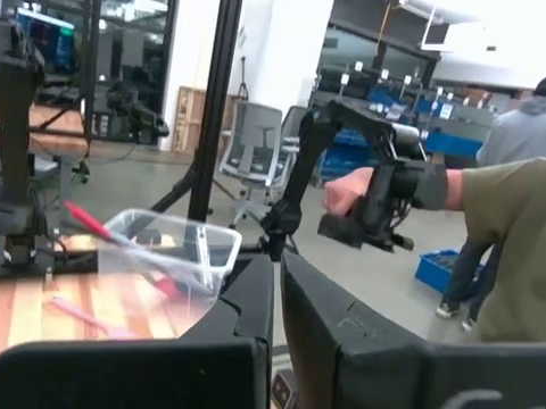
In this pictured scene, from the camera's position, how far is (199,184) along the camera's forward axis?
816 mm

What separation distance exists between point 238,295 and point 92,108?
7.239ft

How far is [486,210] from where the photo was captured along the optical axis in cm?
76.2

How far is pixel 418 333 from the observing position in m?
2.414

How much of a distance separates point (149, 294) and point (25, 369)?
0.664 metres

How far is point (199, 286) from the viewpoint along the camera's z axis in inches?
24.87

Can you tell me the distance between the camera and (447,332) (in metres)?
2.506

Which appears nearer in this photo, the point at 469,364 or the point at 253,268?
the point at 469,364

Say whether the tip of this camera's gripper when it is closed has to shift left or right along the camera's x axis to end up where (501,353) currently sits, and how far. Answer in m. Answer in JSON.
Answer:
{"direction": "right", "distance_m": 0.020}

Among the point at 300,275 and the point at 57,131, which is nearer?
the point at 300,275

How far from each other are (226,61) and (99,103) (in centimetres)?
162.6

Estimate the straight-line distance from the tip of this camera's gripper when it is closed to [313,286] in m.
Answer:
0.028

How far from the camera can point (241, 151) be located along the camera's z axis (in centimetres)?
327.2

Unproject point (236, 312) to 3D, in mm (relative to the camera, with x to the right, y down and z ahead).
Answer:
(-7, 20, 68)

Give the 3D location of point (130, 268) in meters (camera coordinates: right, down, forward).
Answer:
(-0.250, 0.113, 0.627)

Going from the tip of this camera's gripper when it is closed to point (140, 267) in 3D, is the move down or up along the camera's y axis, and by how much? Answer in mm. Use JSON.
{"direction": "down", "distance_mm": 90}

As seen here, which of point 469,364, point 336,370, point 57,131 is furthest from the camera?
point 57,131

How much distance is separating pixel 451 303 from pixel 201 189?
2554 millimetres

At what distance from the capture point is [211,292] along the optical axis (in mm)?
636

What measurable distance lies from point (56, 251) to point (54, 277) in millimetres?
67

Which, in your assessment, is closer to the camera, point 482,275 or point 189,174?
point 189,174

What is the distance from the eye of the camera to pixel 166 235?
78.8cm

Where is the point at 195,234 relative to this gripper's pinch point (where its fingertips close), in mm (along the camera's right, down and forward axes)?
(-172, 45, 678)

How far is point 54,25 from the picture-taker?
2.811 m

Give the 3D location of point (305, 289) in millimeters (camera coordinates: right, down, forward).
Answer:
(7, 19, 81)

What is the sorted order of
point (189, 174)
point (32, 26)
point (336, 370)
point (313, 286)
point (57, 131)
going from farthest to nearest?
1. point (32, 26)
2. point (57, 131)
3. point (189, 174)
4. point (313, 286)
5. point (336, 370)

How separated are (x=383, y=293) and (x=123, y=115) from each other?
2197 mm
